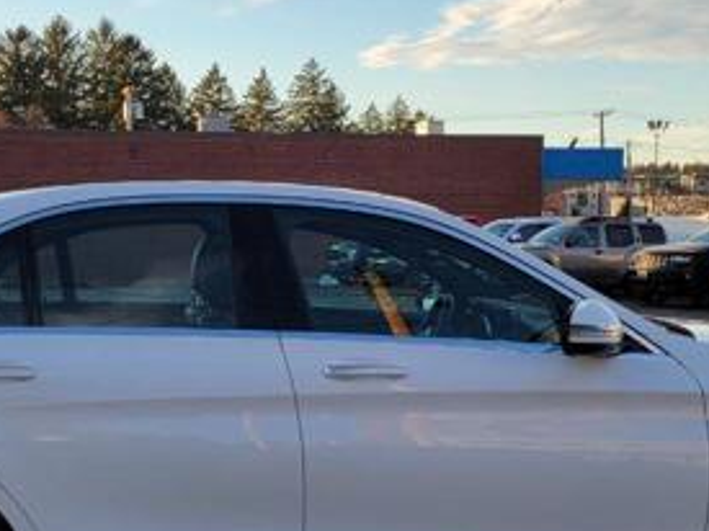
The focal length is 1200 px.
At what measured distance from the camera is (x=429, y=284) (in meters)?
3.80

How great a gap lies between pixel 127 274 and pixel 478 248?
3.65 feet

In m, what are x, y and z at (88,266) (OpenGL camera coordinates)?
(-0.82, 0.00, -3.69)

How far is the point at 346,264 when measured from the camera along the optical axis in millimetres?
3806

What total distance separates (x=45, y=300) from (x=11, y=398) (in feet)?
1.12

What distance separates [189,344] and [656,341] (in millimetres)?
1473

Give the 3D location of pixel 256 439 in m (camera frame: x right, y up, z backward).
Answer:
(-0.29, -0.51, -3.52)

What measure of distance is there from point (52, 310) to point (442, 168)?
3537 cm

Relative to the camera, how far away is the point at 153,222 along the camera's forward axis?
12.5 ft

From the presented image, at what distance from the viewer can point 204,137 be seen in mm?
37570

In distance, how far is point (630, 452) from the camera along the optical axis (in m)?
3.68

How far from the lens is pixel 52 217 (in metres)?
3.75

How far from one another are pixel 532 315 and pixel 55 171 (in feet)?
112

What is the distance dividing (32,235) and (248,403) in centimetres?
87

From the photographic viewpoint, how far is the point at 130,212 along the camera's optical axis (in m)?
3.80

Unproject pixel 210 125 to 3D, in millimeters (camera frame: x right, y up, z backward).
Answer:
(-4772, 4612, -39598)

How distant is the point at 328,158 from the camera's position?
1487 inches

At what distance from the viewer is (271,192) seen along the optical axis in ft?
12.8
